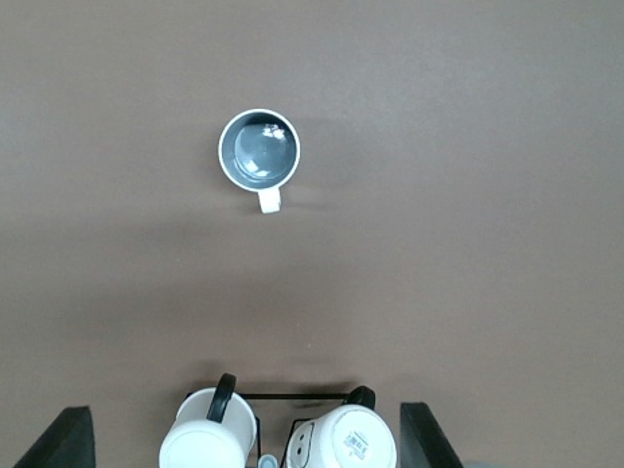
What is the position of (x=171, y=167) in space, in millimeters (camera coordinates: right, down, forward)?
(-168, -80, 613)

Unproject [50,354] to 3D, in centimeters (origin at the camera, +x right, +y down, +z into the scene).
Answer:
(-33.7, 15.5, 65.1)

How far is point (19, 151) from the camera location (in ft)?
1.991

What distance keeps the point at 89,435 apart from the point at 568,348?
25.30 inches

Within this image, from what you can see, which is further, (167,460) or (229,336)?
(229,336)

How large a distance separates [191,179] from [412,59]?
29.2 centimetres

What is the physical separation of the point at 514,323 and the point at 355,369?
0.202m

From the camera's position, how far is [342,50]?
0.594 metres

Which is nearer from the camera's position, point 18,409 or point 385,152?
point 385,152

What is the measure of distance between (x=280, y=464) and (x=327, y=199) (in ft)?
1.076

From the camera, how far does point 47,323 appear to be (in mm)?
644

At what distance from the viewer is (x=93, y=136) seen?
60.5 centimetres

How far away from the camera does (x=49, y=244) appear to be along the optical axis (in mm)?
627

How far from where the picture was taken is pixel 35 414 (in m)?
0.665

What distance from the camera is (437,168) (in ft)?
2.030

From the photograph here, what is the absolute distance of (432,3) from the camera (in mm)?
586

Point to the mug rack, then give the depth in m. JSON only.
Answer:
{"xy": [272, 464], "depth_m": 0.524}

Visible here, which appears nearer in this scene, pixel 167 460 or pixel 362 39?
pixel 167 460
